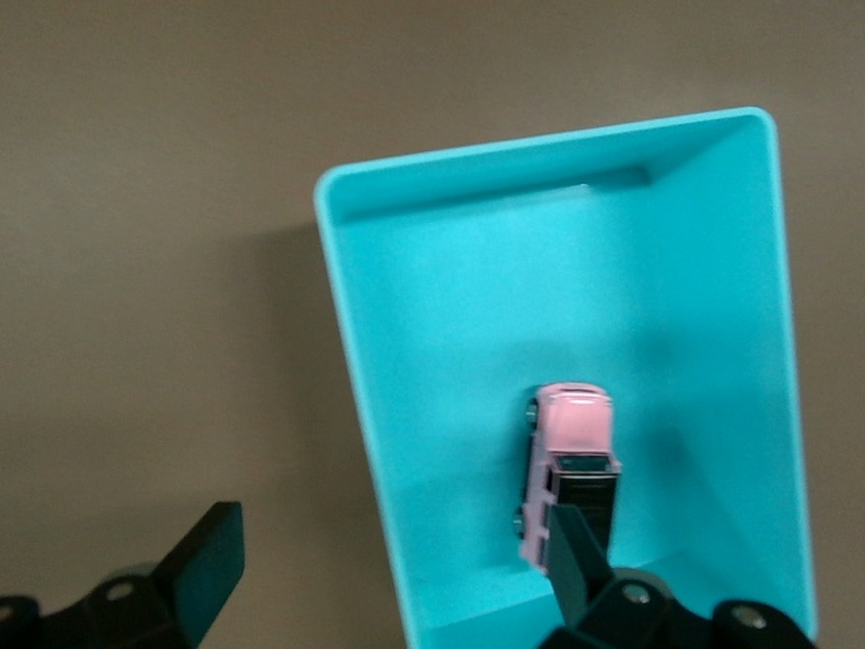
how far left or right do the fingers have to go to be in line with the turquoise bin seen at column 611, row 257 12.9 cm to the right
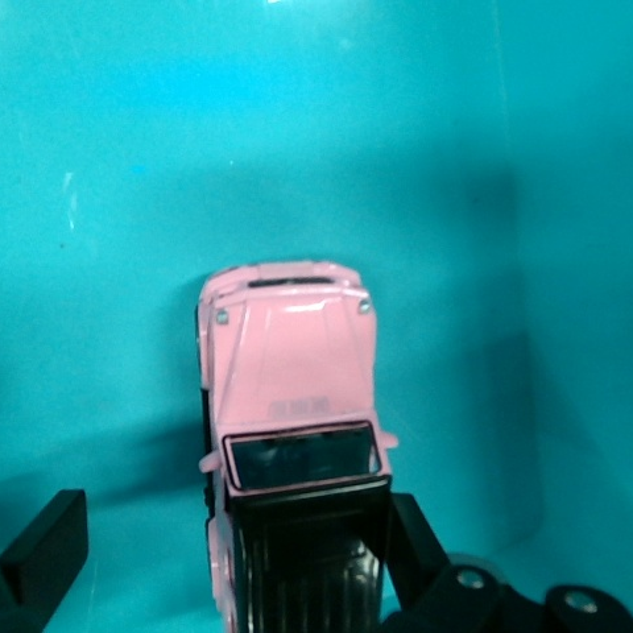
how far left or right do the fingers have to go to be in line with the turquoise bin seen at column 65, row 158 5.1 cm to the left
